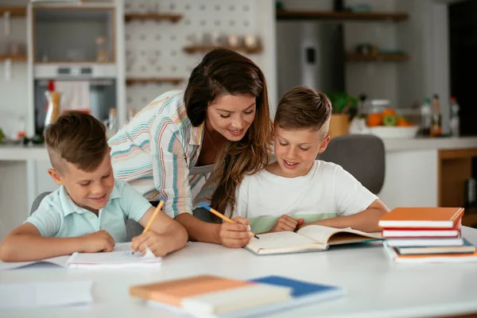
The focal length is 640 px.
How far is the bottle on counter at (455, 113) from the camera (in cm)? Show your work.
Endpoints: (454, 96), (454, 136)
Actual size ≈ 28.4 cm
Size in the image = 136 - 96 = 40 px
Distance from the camera = focal length · actual size / size in the image = 640 · 28.4 / 40 = 454.4 cm
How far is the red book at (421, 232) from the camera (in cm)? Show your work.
Endpoints: (383, 237), (461, 229)
Actual size ≈ 15.7 cm
Size in the image = √((461 - 383)² + (237 - 229)²) = 78 px
Distance from the camera = focal length · actual size / size in the image = 640 · 15.7 / 78 = 128.8 cm
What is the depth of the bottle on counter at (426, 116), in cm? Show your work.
Endpoints: (425, 97), (427, 135)
Actual size ≈ 26.2 cm
Size in the image = √((427 - 425)² + (135 - 97)²) = 38 px
Distance from the camera = focal length · actual size / size in the image = 640 · 26.2 / 38 = 441.3 cm
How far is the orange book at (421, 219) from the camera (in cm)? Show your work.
Endpoints: (380, 218), (461, 217)
Actual size ≈ 16.5 cm
Size in the image = √((461 - 380)² + (218 - 217)²) = 81 px
Distance from the camera = focal length · actual size / size in the image = 640 · 16.5 / 81 = 130.4 cm
